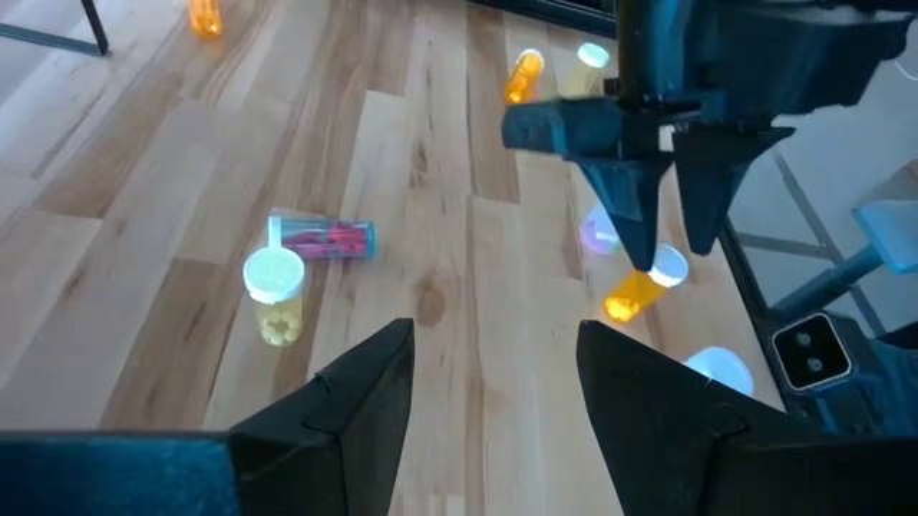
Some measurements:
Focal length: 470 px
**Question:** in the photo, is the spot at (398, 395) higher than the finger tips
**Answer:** No.

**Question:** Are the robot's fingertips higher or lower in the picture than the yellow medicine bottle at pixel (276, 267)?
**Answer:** In the picture, the robot's fingertips appear lower than the yellow medicine bottle at pixel (276, 267).

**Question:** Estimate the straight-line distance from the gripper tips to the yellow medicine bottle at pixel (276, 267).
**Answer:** The gap between the jaw tips and the yellow medicine bottle at pixel (276, 267) is about 14.5 cm.

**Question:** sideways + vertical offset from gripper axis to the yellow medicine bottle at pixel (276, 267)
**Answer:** To center the yellow medicine bottle at pixel (276, 267) on the tool axis, the gripper moves 9.7 cm left and 2.1 cm down.

